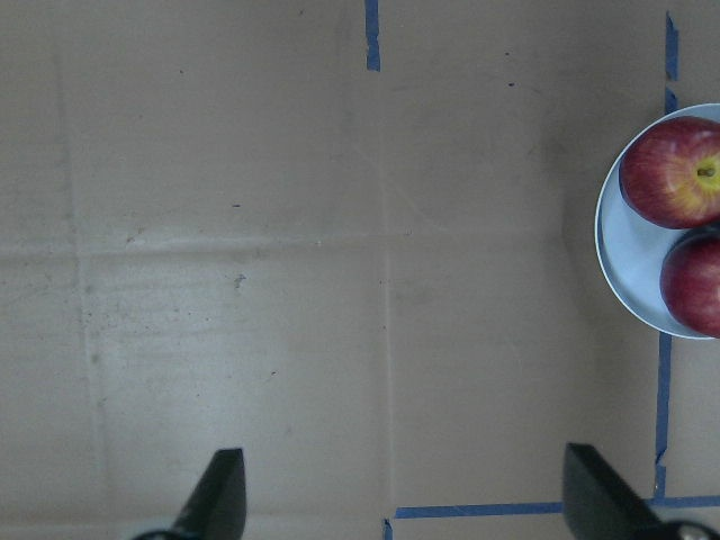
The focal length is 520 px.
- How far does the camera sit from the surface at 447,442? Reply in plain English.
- Around 44 cm.
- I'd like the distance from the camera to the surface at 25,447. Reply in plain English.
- It's 44 cm away.
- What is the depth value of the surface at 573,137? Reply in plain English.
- Around 42 cm.
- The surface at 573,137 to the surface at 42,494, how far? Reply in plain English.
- Somewhere around 54 cm.
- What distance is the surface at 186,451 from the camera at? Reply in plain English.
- Looks like 44 cm.
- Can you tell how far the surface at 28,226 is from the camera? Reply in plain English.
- I'd say 42 cm.
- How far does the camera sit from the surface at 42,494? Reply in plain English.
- Around 45 cm.
